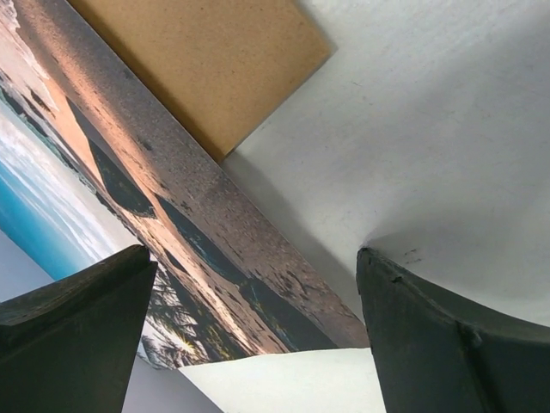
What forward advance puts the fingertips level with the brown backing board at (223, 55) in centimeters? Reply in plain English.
3.8 cm more.
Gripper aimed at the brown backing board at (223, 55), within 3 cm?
no
